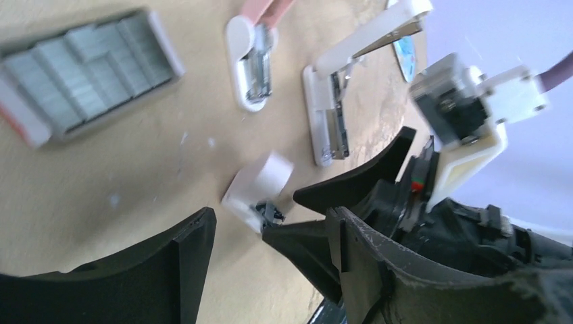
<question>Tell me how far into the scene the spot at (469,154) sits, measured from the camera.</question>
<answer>approximately 14.2cm</answer>
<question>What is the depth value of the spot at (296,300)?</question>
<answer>approximately 30.0cm</answer>
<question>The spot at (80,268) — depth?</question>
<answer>approximately 7.2cm</answer>
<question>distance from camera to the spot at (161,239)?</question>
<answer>approximately 9.6cm</answer>
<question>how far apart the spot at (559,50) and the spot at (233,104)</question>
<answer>approximately 63.2cm</answer>
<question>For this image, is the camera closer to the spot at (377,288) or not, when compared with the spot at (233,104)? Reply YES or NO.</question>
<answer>YES</answer>
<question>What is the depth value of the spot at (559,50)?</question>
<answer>approximately 52.1cm</answer>
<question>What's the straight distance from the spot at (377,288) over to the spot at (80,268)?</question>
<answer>approximately 7.8cm</answer>
